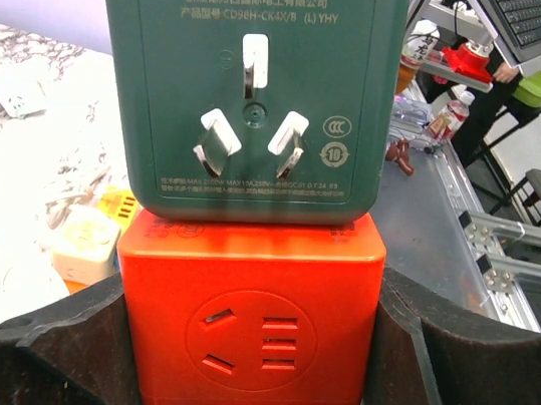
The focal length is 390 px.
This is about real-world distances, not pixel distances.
**Question:** For the log: distance between the spot at [111, 143] and the spot at [219, 44]?
**Answer:** 63.2 centimeters

**Question:** Of the spot at [121, 197] and the spot at [229, 348], which sits deeper in the scene?
**Answer:** The spot at [121, 197]

**Question:** depth from camera for the spot at [177, 204]
**Answer:** 8.6 centimeters

**Question:** Does the camera see the spot at [102, 203] from a shorter distance than the spot at [219, 44]? True or false?
**Answer:** False

